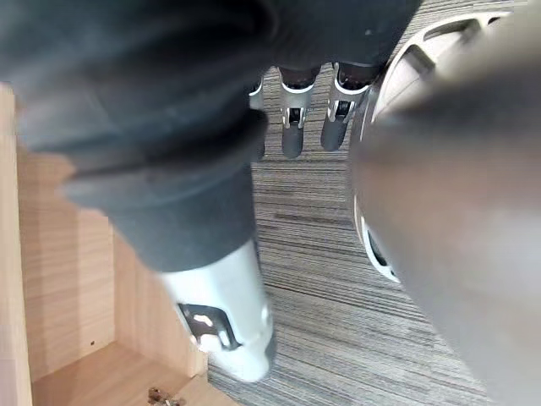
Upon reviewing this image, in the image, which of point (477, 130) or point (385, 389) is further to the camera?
point (385, 389)

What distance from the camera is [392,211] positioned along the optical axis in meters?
0.099

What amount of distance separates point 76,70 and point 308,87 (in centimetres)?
13.4

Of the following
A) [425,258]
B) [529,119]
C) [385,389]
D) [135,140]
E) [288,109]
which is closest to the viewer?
[135,140]

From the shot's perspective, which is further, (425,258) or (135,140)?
(425,258)

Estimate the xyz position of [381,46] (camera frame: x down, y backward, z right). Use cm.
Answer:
(-4.6, -7.2, 3.3)

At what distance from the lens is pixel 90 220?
790 mm

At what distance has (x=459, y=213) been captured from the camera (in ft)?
0.238

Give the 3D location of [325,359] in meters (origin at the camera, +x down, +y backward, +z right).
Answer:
(0.375, -0.649, 0.156)

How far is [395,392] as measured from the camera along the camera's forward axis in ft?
1.898

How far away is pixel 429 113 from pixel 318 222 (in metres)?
0.551

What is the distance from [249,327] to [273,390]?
817 millimetres

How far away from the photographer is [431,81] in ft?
0.326

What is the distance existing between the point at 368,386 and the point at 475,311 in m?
0.681

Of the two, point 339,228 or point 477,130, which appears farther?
point 339,228

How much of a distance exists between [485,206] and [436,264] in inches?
0.95

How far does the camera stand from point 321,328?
25.50 inches

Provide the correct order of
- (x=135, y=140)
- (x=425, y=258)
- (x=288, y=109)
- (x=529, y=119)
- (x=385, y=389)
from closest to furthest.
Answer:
(x=135, y=140) → (x=529, y=119) → (x=425, y=258) → (x=288, y=109) → (x=385, y=389)

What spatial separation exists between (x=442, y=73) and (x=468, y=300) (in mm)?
82

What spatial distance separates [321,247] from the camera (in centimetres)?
63.5

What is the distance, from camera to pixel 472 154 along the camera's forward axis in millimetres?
73

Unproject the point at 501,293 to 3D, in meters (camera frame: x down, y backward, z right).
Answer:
(0.021, -0.065, 0.061)

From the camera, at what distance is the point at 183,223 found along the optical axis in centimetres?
4.3
